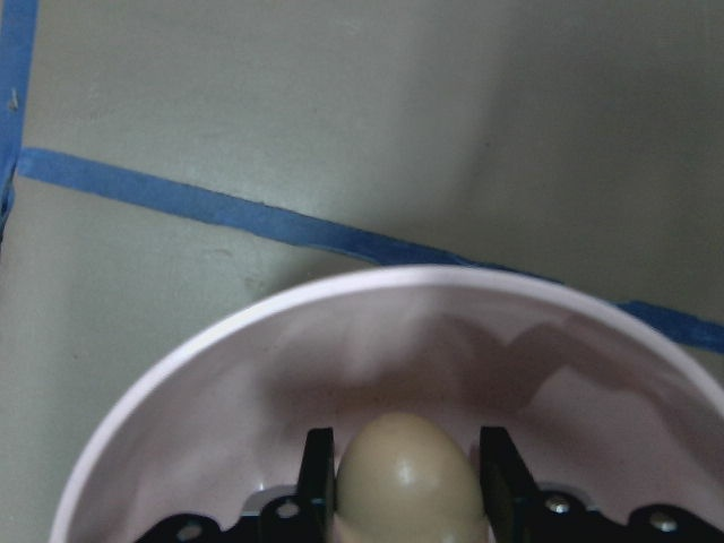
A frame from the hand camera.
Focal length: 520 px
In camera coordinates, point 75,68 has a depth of 6 inches.
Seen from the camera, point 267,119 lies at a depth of 6 inches.
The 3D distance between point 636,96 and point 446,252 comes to 3 inches.
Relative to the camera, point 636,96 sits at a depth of 6 inches.
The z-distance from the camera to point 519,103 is 6 inches.
